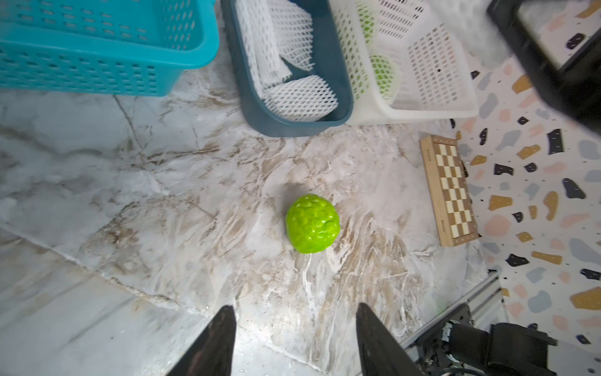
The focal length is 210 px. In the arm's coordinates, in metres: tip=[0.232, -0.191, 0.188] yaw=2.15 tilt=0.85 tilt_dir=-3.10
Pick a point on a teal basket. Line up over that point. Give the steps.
Teal basket: at (82, 46)
Going straight down, the gripper lands at: (219, 275)
Offset right in the image: about -0.114 m
Offset up in the image: about 0.142 m
Image right, in the arm's axes = (cos(yaw), sin(yaw)) = (cos(2.15), sin(2.15)) = (-0.547, 0.837)
Image up, in the arm's axes = (-sin(yaw), cos(yaw)) = (-0.837, -0.547)
Move = offset right * image right + offset up * image up = -0.114 * (-0.547, 0.837) + 0.142 * (-0.837, -0.547) = (-0.056, -0.173) m
Target = tip + move = (0.232, -0.191) + (-0.056, -0.173) = (0.176, -0.364) m
Length of the move = sqrt((-0.056)^2 + (-0.173)^2) = 0.182 m
Already lined up (within 0.02 m)? 0.182 >= 0.02, so no
